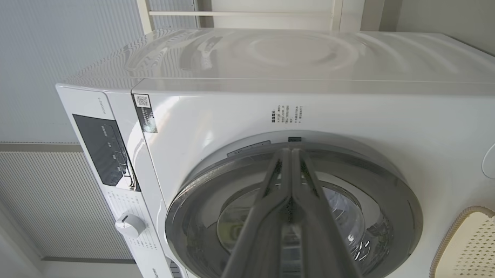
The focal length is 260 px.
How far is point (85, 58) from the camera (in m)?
1.124
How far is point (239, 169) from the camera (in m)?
0.374
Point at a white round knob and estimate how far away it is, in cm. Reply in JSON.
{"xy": [130, 225], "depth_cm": 48.8}
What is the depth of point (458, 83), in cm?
42.2
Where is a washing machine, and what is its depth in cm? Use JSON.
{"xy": [421, 122], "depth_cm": 40.0}
